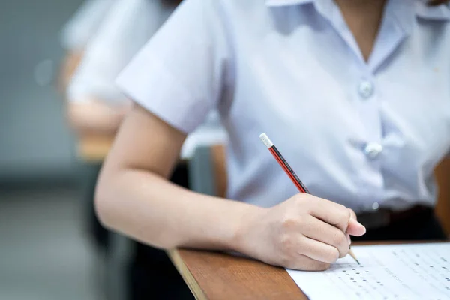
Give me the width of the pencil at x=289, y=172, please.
0.8 cm
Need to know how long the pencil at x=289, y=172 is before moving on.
17.0 cm
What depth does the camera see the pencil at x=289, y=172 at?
96.1 cm
